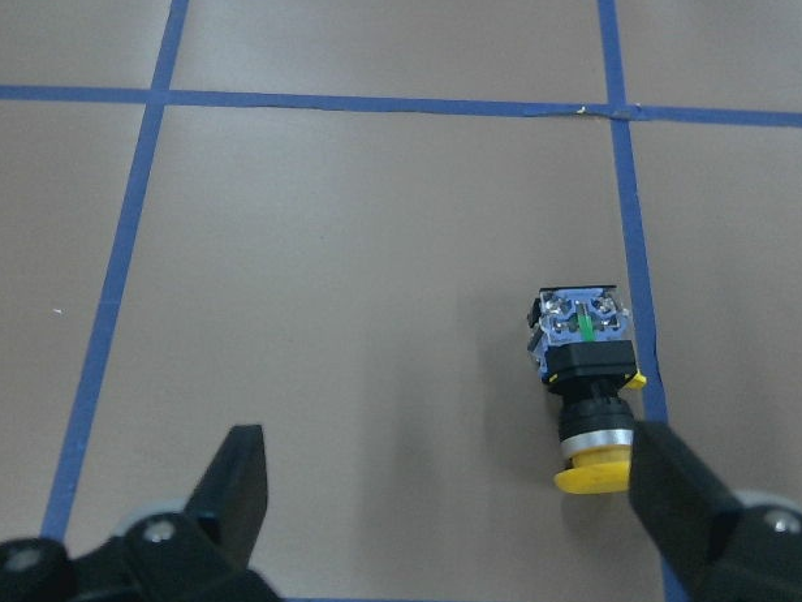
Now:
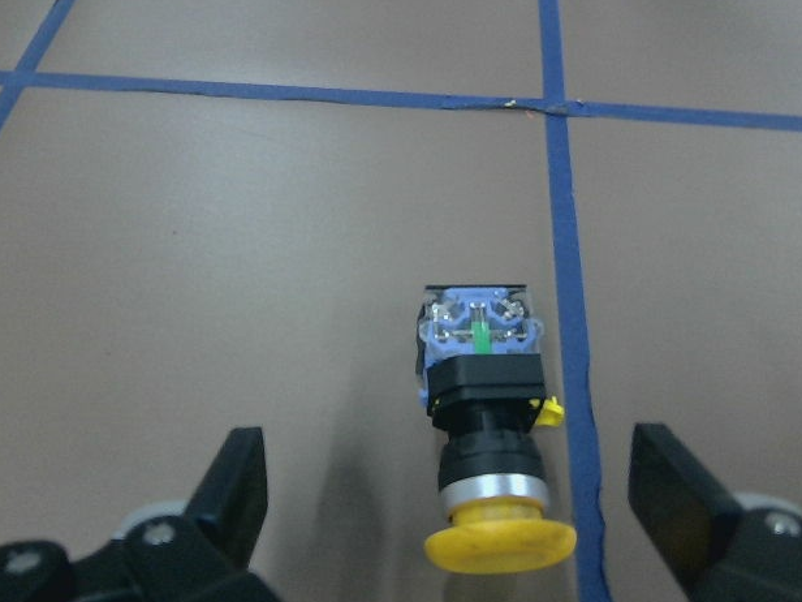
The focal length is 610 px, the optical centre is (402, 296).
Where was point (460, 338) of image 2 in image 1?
[570, 328]
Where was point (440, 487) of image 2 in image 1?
[562, 439]
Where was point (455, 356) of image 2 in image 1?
[568, 343]
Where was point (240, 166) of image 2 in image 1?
[362, 176]
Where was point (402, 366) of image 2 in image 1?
[517, 344]
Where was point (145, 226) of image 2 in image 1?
[295, 233]
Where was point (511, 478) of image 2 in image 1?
[617, 432]
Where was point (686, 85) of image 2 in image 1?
[729, 87]
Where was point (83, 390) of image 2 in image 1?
[277, 371]
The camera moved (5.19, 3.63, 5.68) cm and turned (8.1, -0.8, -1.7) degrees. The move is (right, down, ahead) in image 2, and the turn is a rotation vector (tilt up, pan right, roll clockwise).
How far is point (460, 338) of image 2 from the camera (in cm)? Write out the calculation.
In image 1: (570, 328)
Lens distortion: small
Corrected for the turn = (570, 328) rotated by (-8.1, 0.8, 1.7) degrees = (580, 421)
Shift in x = 580 - 460 = 120 px
Pixels from centre = 580 - 402 = 178 px
Depth = (focal length · move right - pixels from centre · move ahead) / shift = (610 · 5.19 - 178 · 5.68) / 120 = (3165.9 - 1011.04) / 120 = 2154.86 / 120 = 18.0 cm
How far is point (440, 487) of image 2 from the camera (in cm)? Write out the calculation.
In image 1: (562, 439)
Lens distortion: small
Corrected for the turn = (562, 439) rotated by (-8.1, 0.8, 1.7) degrees = (573, 540)
Shift in x = 573 - 440 = 133 px
Pixels from centre = 573 - 402 = 171 px
Depth = (focal length · move right - pixels from centre · move ahead) / shift = (610 · 5.19 - 171 · 5.68) / 133 = (3165.9 - 971.28) / 133 = 2194.62 / 133 = 16.5 cm
